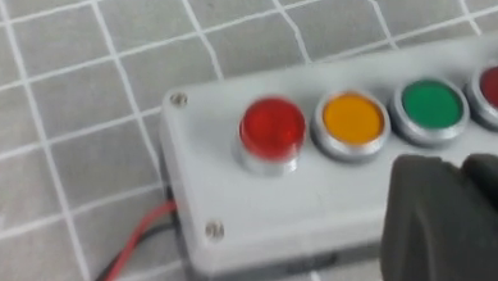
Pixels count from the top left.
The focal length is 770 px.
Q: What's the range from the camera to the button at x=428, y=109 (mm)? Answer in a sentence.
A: Its depth is about 302mm.
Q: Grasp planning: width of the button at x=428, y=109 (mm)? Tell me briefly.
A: Looks like 29mm.
